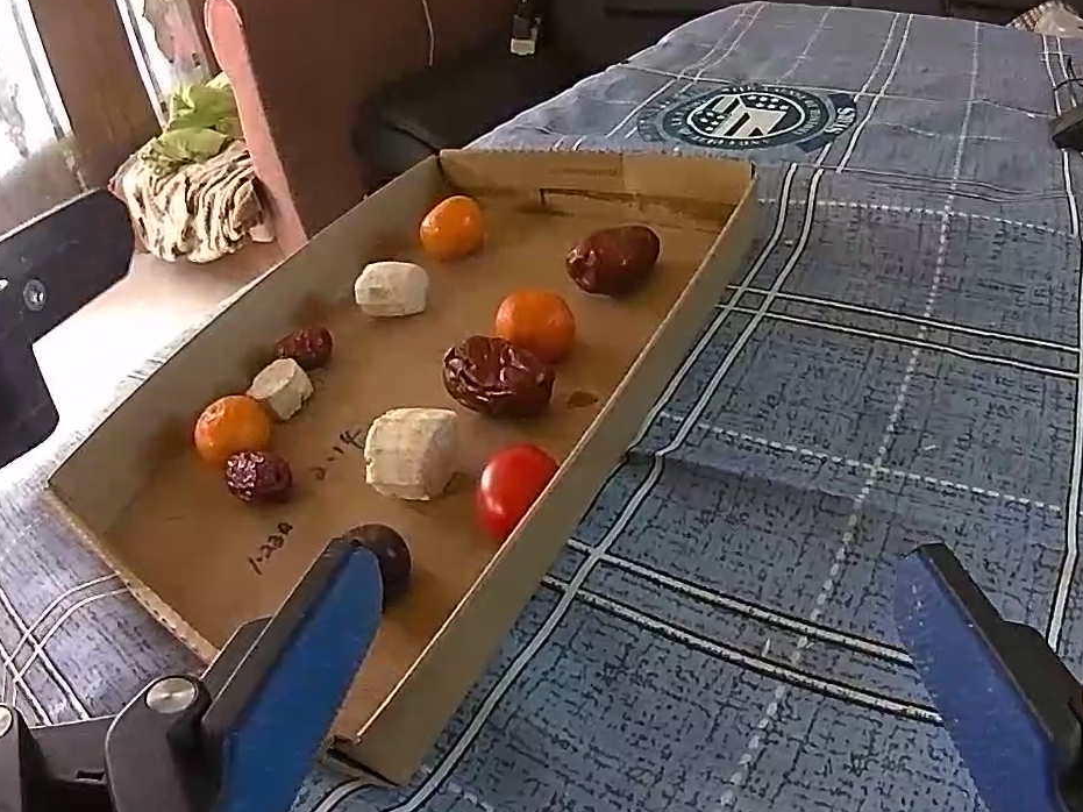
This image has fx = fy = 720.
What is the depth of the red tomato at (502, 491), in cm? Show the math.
Real size ≈ 3.0 cm
Opposite edges: (479, 523), (537, 447)
Size in the image = √((537 − 479)² + (523 − 447)²) = 96 px
Distance = focal length × real size ÷ size in the image = 720 × 3.0 ÷ 96 = 22.5 cm
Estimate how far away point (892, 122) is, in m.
0.454
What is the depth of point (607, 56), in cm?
160.5
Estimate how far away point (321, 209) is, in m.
1.540
